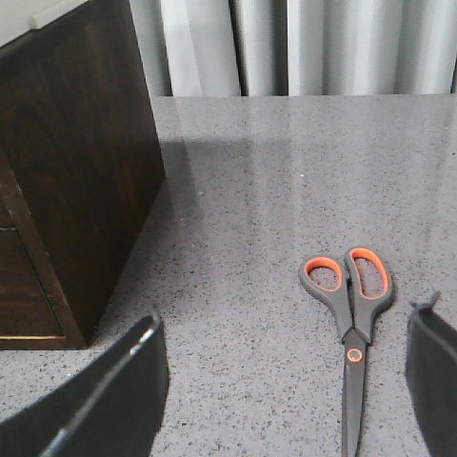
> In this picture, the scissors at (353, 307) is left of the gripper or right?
Relative to my fingers, the scissors at (353, 307) is on my right.
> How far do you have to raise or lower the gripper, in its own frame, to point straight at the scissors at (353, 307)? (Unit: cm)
In the gripper frame, the vertical correction needed to align with the scissors at (353, 307) is 12.3 centimeters down.
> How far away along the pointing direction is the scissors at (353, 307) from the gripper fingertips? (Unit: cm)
Moving straight along its axis, the tool tip reaches the level of the scissors at (353, 307) after 21.9 centimeters.
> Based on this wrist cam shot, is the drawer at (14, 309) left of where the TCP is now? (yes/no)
Yes
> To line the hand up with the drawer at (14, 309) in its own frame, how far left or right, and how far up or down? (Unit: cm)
In the gripper frame, pointing the fingers straight at the drawer at (14, 309) calls for a shift of 18.4 centimeters left and 10.1 centimeters down.
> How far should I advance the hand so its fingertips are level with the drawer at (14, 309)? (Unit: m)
Along the gripper's pointing direction, the drawer at (14, 309) lies ahead of the fingertips by 0.184 meters.
